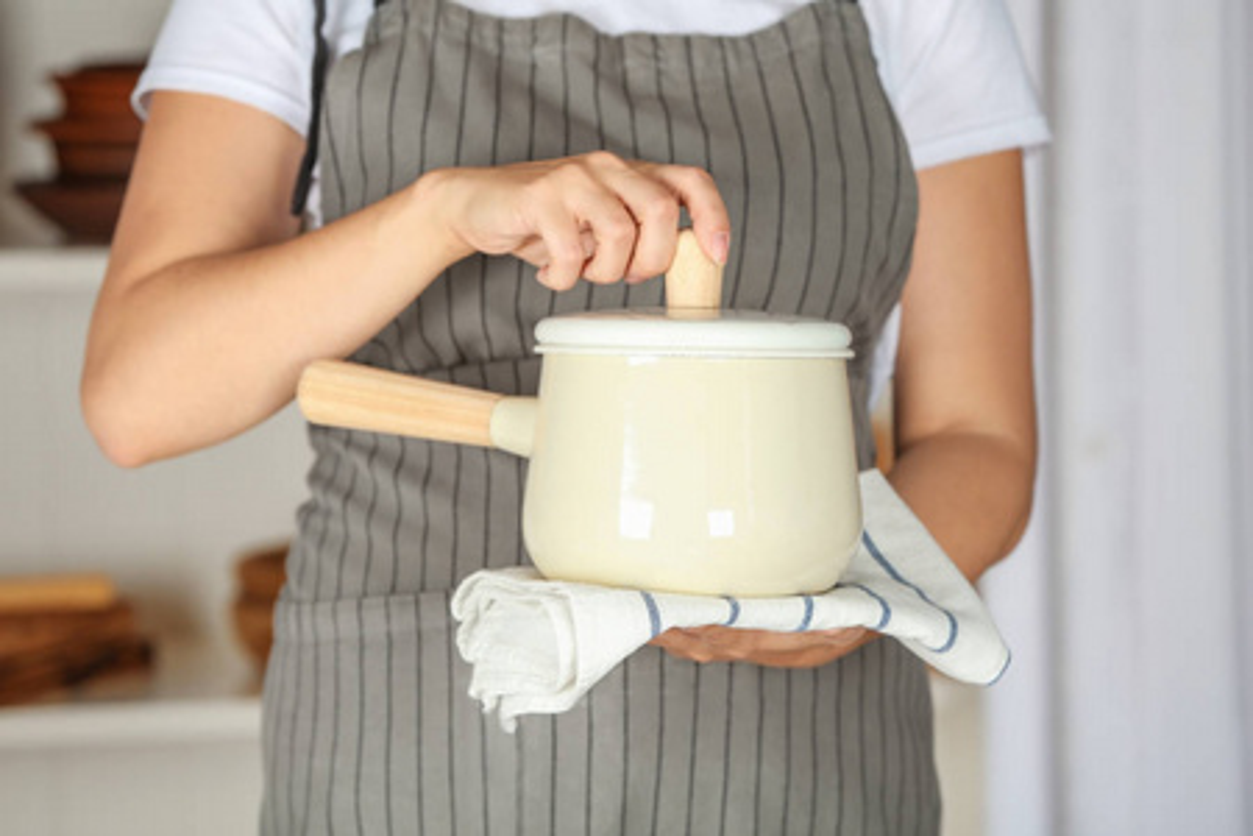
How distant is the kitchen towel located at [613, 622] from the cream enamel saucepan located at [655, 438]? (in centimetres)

Straight line: 9.2 cm.

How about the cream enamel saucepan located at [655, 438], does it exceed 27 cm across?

Nope

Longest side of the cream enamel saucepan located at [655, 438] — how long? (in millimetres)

About 279 mm.

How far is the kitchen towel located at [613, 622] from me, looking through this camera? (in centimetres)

Roughly 114.4 cm.

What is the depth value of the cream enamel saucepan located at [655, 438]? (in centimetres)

Looks like 114.8 cm.

